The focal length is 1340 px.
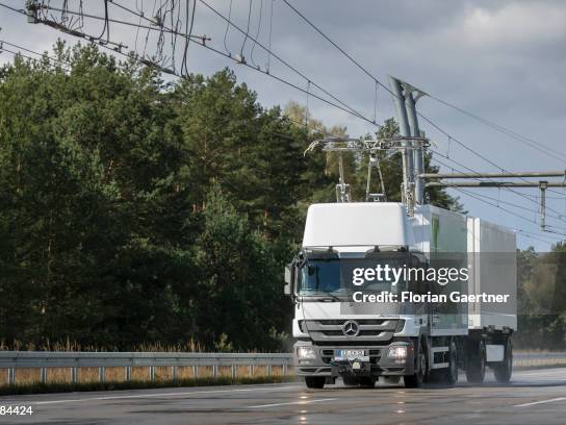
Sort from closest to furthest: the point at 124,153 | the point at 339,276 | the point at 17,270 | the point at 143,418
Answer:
the point at 143,418
the point at 339,276
the point at 17,270
the point at 124,153

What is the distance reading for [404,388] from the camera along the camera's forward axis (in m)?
29.1

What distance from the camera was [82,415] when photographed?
18.5 metres

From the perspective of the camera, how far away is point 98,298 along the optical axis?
6209cm

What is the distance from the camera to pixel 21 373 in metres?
27.4

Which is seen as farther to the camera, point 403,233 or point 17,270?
point 17,270

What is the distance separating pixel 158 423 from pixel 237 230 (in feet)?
197

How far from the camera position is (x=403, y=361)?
26.9 m

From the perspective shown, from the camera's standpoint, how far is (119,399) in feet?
76.9

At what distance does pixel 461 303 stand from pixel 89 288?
33.6m

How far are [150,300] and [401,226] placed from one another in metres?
39.6

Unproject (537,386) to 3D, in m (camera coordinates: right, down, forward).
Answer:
(5.83, 4.00, 30.81)

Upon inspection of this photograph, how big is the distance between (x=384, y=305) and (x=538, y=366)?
34.7m

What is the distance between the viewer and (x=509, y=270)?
121ft

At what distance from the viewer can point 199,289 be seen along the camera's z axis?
71.7 metres

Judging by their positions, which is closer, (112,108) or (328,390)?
(328,390)

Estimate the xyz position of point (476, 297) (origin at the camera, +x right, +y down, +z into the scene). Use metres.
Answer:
(4.73, 2.08, 32.94)

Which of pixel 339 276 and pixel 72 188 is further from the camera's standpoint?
pixel 72 188

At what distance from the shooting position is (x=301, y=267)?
27.0 meters

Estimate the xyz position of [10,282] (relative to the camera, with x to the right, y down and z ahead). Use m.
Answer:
(-11.32, 2.92, 55.91)

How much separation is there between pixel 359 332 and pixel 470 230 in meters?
7.37

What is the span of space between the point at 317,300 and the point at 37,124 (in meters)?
48.8

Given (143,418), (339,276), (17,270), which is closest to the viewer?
(143,418)
